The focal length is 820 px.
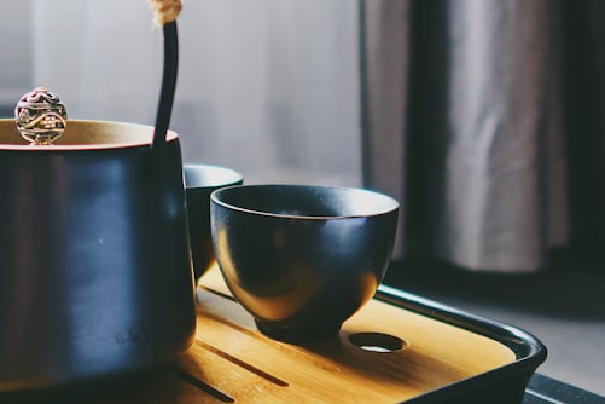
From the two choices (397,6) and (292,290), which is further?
(397,6)

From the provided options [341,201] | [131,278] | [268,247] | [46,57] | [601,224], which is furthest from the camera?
[601,224]

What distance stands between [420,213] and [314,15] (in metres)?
0.27

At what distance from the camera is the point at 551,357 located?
0.78 metres

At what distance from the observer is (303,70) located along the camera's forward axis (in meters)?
0.97

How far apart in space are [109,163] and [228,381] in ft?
0.41

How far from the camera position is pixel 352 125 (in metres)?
0.96

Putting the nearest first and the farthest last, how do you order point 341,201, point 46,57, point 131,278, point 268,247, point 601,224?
point 131,278 < point 268,247 < point 341,201 < point 46,57 < point 601,224

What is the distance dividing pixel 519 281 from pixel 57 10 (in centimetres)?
64

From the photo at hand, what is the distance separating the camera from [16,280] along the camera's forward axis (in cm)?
30

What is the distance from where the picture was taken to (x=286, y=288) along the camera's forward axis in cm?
40

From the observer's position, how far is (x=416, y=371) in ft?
1.33

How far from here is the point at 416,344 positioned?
45 cm

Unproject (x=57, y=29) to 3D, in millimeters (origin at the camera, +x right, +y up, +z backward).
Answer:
(-278, 196, -909)

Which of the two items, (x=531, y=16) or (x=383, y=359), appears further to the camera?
(x=531, y=16)

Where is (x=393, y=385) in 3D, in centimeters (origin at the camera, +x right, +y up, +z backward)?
(4, -8, -39)

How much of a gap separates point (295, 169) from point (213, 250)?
0.53m

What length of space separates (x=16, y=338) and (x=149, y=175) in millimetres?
82

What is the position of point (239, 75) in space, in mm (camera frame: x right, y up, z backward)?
(-75, 149, -971)

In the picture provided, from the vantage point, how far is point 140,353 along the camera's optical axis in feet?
1.07

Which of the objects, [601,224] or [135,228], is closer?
[135,228]

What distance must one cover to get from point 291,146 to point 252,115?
0.06m

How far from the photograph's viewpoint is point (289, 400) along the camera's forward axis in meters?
0.36
